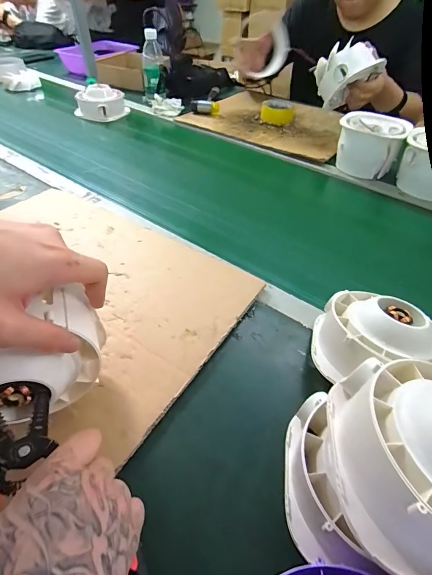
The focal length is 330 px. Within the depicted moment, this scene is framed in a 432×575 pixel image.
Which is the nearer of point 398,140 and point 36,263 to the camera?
point 36,263

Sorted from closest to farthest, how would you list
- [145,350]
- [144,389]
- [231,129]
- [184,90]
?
1. [144,389]
2. [145,350]
3. [231,129]
4. [184,90]

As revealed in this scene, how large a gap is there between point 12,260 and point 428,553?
1.001 ft

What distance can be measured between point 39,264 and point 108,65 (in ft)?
4.093

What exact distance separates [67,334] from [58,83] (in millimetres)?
1282

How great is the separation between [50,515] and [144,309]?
248 millimetres

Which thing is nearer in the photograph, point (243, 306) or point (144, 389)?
point (144, 389)

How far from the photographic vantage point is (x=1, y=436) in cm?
23.1

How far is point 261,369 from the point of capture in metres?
0.370

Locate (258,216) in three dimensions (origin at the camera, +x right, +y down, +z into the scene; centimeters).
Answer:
(8.0, -13.3, 61.0)

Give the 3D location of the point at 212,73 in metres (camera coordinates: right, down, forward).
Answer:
(-0.013, -0.756, 1.148)

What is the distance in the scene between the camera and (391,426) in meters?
0.213

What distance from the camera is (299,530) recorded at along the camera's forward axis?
258mm

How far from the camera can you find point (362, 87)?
0.802m

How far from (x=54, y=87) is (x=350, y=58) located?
3.186ft

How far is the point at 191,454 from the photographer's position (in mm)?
305

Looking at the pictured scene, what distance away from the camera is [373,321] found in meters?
0.338

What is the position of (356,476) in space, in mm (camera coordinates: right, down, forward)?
(95, 129, 222)

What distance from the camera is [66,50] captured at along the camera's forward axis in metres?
1.258

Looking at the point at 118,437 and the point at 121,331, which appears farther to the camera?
the point at 121,331

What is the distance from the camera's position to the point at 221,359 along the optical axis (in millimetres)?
379

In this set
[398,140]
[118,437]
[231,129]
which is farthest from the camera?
[231,129]

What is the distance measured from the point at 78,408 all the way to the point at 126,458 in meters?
0.070
